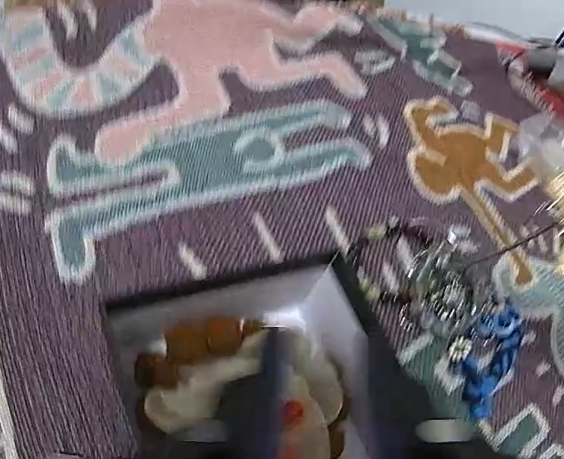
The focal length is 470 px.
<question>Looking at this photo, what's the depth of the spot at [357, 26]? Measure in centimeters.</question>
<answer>I'd estimate 41.8cm.</answer>
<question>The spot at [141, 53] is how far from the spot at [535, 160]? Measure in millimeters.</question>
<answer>Just about 347mm.</answer>
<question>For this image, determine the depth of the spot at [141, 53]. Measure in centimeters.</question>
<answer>About 32.0cm from the camera.</answer>
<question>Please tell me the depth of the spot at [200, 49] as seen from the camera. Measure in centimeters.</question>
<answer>Maybe 34.1cm.</answer>
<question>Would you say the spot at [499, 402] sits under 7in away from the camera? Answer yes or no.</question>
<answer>No.</answer>
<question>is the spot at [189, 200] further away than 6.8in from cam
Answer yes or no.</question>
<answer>Yes.</answer>
